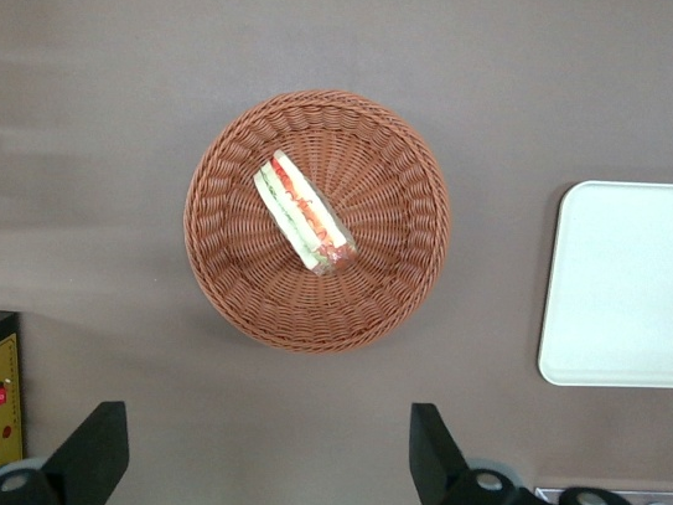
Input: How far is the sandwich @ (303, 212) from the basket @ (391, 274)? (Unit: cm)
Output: around 15.8 cm
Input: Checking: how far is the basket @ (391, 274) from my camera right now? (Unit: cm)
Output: around 58.1 cm
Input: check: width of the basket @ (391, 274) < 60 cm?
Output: yes
